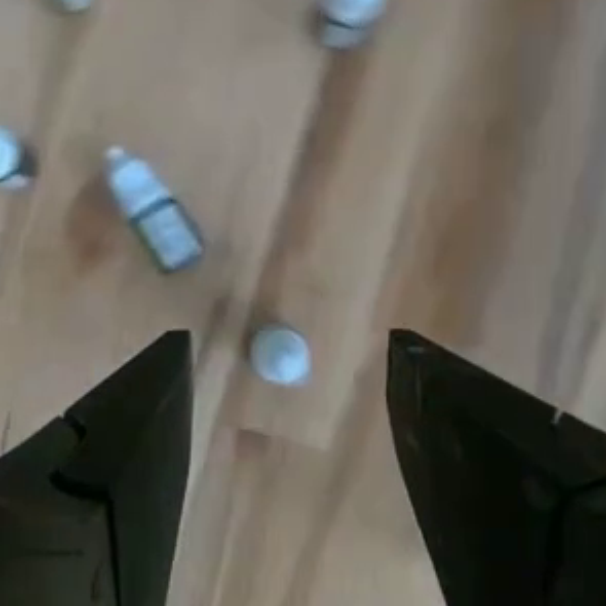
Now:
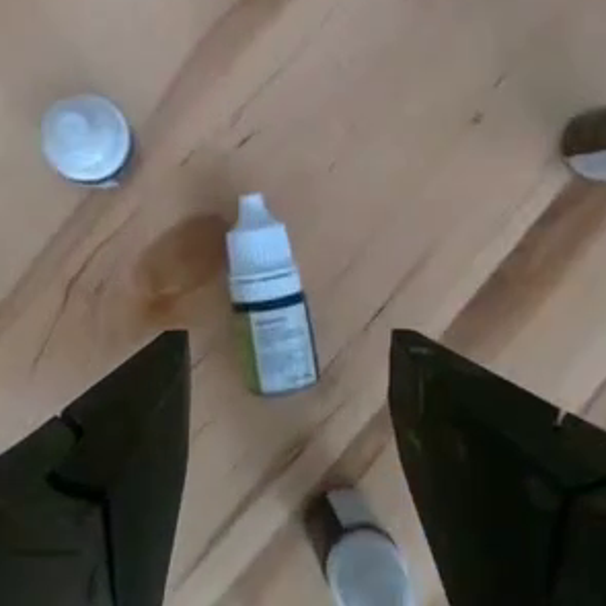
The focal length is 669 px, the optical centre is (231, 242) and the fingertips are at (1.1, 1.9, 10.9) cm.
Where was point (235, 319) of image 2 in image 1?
[135, 233]
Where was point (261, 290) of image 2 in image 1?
[142, 204]
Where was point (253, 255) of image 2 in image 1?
[128, 184]
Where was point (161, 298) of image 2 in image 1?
[87, 247]
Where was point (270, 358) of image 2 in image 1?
[162, 244]
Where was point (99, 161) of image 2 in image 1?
out of view
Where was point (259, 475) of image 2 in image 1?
[203, 334]
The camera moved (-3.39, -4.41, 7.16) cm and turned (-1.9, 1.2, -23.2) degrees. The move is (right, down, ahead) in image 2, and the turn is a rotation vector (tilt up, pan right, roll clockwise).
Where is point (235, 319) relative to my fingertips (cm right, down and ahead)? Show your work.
Same point in image 1: (135, 233)
Lens distortion: small
Without the rotation = (135, 233) rotated by (1.9, -1.2, 23.2) degrees = (137, 171)
Parallax in y = 171 - 319 = -148 px
Pixels from centre = 171 - 242 = -71 px
Depth = (focal length * move down - pixels from centre * move ahead) / parallax = (669 * (-4.41) - (-71) * 7.16) / (-148) = (-2950.29 - (-508.36)) / (-148) = -2441.93 / (-148) = 16.5 cm
Right of the camera = (x - centre x) * depth / focal length = (235 - 231) * 16.5 / 669 = 0.1 cm
Down from the camera = (y - centre y) * depth / focal length = (319 - 242) * 16.5 / 669 = 1.9 cm
Offset = (right, down, depth) - fingertips = (0.1, 1.9, 16.5) - (1.1, 1.9, 10.9) = (-1.0, 0.0, 5.6) cm
Between the fingers? no
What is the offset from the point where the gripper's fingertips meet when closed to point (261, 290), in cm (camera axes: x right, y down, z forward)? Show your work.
Same point in image 1: (142, 204)
Lens distortion: small
Without the rotation = (142, 204) rotated by (1.9, -1.2, 23.2) degrees = (155, 147)
Parallax in y = 147 - 290 = -143 px
Pixels from centre = 147 - 242 = -95 px
Depth = (focal length * move down - pixels from centre * move ahead) / parallax = (669 * (-4.41) - (-95) * 7.16) / (-143) = (-2950.29 - (-680.2)) / (-143) = -2270.09 / (-143) = 15.9 cm
Right of the camera = (x - centre x) * depth / focal length = (261 - 231) * 15.9 / 669 = 0.7 cm
Down from the camera = (y - centre y) * depth / focal length = (290 - 242) * 15.9 / 669 = 1.1 cm
Offset = (right, down, depth) - fingertips = (0.7, 1.1, 15.9) - (1.1, 1.9, 10.9) = (-0.4, -0.8, 5.0) cm
Between the fingers? no
